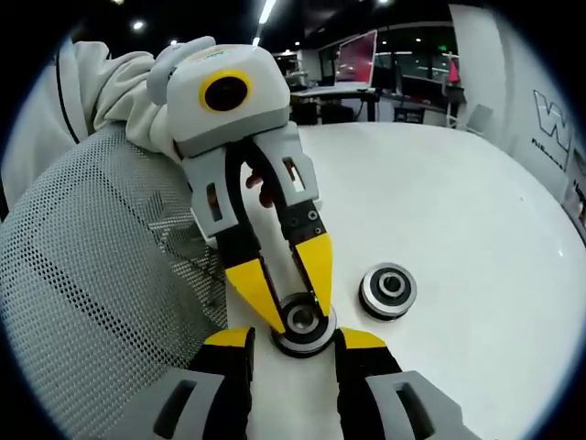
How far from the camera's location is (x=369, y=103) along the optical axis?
1.989ft

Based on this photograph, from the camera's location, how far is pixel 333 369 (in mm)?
100

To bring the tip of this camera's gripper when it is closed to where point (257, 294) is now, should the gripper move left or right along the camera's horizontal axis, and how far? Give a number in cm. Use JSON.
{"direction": "left", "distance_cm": 2.5}

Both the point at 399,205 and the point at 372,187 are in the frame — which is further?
the point at 372,187

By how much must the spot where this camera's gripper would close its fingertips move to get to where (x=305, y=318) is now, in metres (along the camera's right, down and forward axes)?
(0.002, -0.007, -0.010)

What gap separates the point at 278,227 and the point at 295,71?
4.107 meters

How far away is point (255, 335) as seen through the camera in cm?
12.3

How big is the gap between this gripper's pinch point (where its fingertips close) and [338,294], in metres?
0.035

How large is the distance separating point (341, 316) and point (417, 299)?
6.4cm

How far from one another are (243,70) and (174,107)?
0.042 metres

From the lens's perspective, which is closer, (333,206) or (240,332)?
(240,332)

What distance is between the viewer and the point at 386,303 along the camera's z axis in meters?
0.112

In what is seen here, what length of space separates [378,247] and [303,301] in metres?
0.091

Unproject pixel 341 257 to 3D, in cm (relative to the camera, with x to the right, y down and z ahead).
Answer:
(4.0, 2.2, 16.6)

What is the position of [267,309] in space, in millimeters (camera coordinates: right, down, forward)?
(-16, 44, 103)

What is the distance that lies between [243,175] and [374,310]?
282 mm

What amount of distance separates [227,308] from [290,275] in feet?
0.195

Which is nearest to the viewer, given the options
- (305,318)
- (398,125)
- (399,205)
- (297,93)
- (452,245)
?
(305,318)

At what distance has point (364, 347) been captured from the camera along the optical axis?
76mm

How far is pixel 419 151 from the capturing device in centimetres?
33.9

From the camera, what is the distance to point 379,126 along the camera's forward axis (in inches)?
19.39

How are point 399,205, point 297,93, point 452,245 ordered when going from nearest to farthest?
point 452,245
point 399,205
point 297,93

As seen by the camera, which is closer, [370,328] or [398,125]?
[370,328]

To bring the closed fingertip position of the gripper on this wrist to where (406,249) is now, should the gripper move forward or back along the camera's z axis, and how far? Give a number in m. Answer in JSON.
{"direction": "forward", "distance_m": 0.037}

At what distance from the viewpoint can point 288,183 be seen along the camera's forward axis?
4.64 inches

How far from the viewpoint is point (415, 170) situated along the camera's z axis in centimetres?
27.3

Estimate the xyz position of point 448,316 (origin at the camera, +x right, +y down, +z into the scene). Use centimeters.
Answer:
(12.2, 6.7, 10.7)
